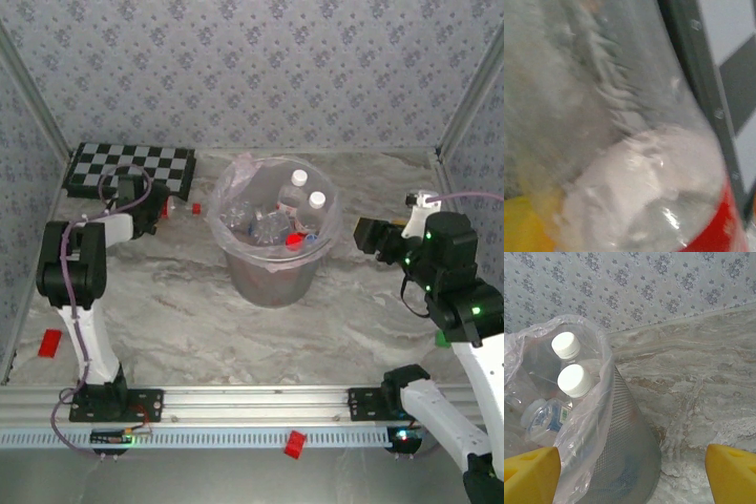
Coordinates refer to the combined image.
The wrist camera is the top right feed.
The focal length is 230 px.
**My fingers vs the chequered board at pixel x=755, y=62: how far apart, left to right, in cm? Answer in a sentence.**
The sideways correction needed to align the end effector with the chequered board at pixel x=755, y=62 is 5.0 centimetres right.

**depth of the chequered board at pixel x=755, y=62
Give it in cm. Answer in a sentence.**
Seen from the camera, the chequered board at pixel x=755, y=62 lies at a depth of 11.6 centimetres.

